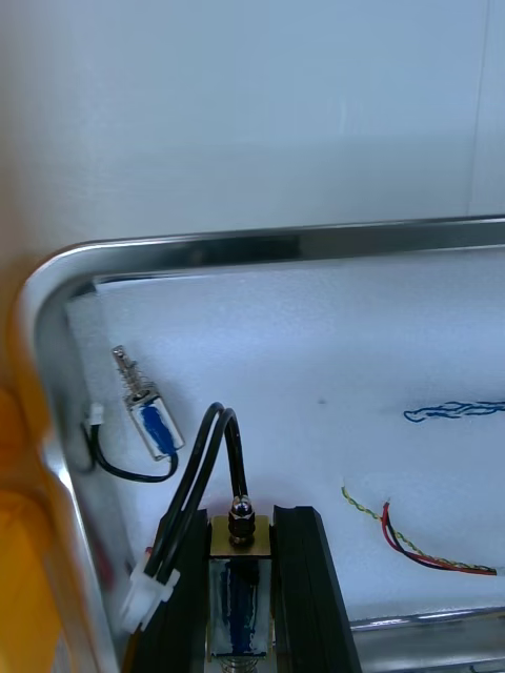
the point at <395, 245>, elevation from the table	2.8 centimetres
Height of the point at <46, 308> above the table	2.5 centimetres
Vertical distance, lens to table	17.4 centimetres
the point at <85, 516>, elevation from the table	2.1 centimetres
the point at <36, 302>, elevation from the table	2.7 centimetres
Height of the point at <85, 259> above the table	2.8 centimetres
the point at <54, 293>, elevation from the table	2.6 centimetres
